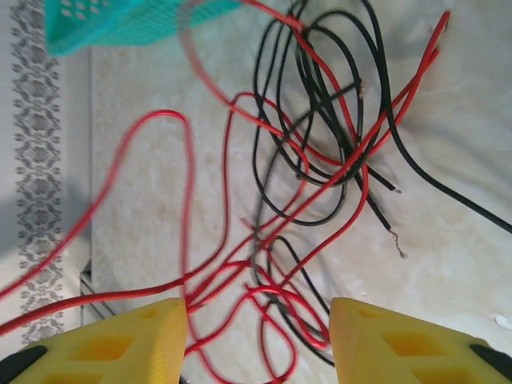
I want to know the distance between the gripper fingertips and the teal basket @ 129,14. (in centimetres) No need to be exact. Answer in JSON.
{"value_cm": 21}

